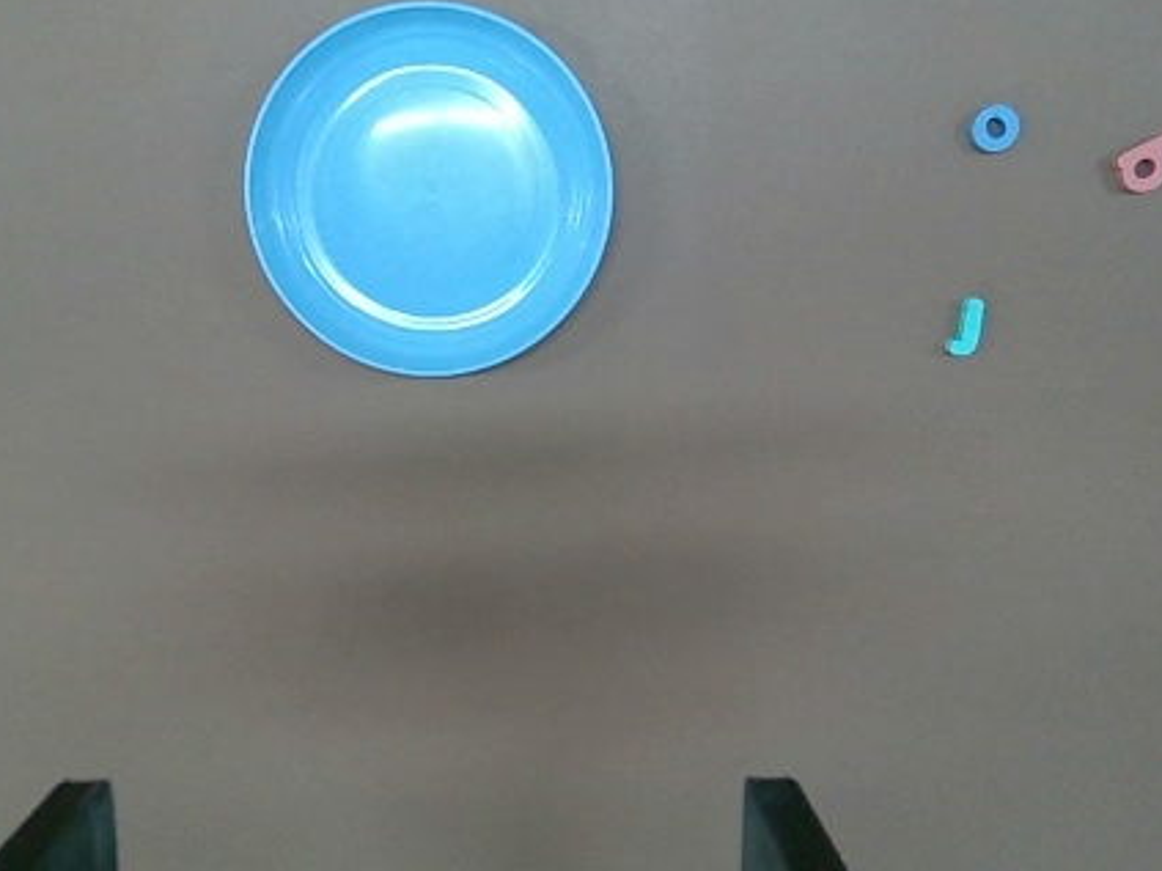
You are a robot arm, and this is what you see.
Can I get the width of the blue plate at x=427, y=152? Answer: 19.6 centimeters.
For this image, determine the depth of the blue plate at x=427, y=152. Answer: 58.2 centimeters.
